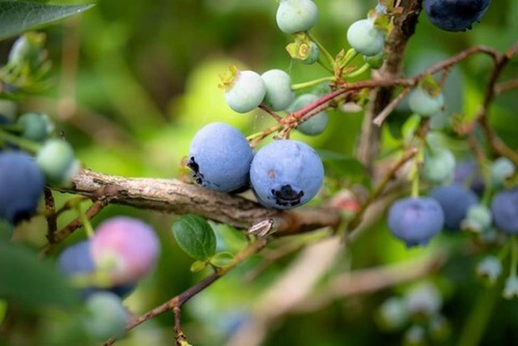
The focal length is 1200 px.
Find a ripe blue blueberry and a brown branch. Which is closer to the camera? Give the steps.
Ripe blue blueberry: pixel (86, 266), depth ≈ 23.6 cm
Brown branch: pixel (196, 201), depth ≈ 28.0 cm
Depths: 23.6 < 28.0
Closer to the camera: ripe blue blueberry
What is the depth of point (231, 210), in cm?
28.5
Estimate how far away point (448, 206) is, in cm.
33.0
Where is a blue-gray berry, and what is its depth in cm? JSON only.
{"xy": [286, 174], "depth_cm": 24.8}
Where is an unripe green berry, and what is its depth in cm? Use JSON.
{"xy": [57, 162], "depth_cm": 21.8}
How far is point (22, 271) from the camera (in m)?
0.204
